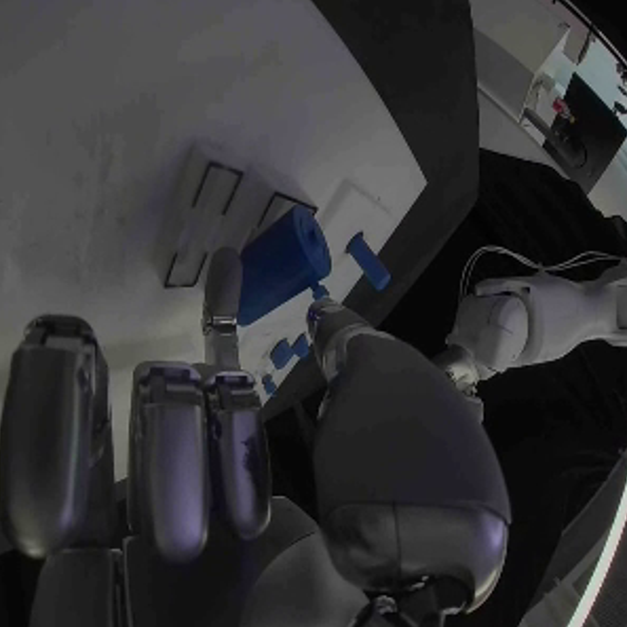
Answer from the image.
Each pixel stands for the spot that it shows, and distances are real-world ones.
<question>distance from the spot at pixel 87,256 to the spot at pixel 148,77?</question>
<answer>~6.2 centimeters</answer>
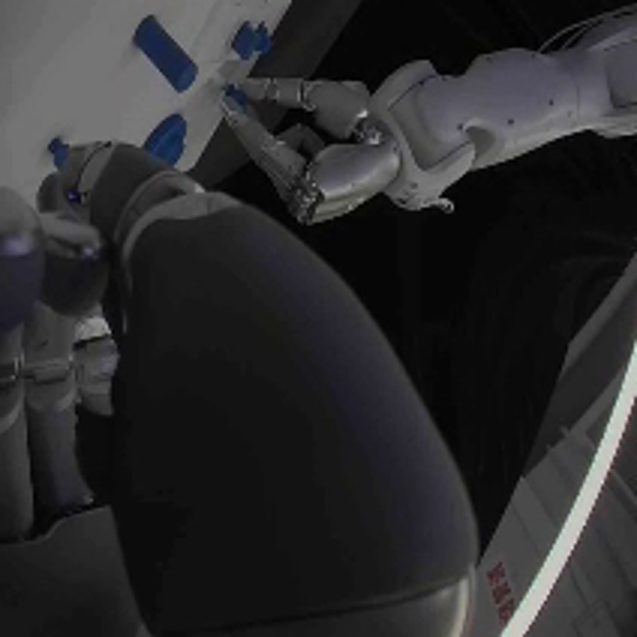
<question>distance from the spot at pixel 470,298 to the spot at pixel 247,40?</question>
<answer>~80.6 centimeters</answer>
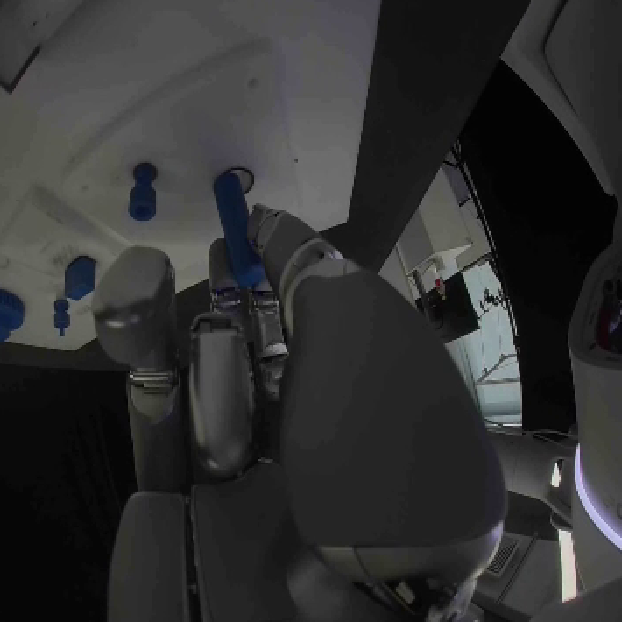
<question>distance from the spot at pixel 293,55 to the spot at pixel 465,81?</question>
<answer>~11.8 centimeters</answer>
